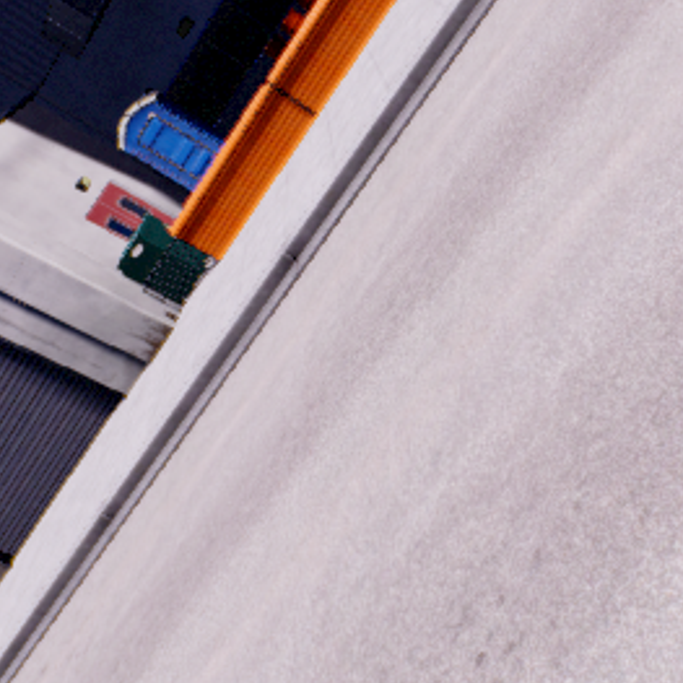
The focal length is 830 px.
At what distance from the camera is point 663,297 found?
4.00 m

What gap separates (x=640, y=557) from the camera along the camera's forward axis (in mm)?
3295

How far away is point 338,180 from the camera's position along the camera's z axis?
1095 centimetres

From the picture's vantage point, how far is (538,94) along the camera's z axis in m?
6.91

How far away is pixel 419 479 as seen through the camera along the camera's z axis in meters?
5.36

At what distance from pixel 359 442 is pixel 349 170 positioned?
529 centimetres

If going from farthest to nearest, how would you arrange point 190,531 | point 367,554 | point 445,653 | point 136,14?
point 136,14 > point 190,531 > point 367,554 > point 445,653

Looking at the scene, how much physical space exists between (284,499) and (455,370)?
94.9 inches

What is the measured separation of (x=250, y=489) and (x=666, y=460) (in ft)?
18.0

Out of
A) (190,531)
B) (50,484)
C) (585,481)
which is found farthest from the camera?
(50,484)

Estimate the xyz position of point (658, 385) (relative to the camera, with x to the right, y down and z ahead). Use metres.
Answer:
(1.49, 0.21, 3.71)

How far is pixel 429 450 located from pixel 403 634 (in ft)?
4.08

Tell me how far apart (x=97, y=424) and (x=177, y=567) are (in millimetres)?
9554

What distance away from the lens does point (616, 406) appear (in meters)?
3.91

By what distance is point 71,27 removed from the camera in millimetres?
21074

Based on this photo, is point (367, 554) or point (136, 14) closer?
point (367, 554)

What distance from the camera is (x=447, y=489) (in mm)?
4971

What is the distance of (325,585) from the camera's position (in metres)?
5.80

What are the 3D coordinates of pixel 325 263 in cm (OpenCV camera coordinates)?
(-12, -95, 1029)

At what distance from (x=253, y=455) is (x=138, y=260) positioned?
8.99 meters

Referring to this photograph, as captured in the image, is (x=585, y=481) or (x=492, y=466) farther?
(x=492, y=466)

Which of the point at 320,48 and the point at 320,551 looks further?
the point at 320,48

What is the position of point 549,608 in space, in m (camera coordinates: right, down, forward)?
(0.95, 1.20, 3.64)
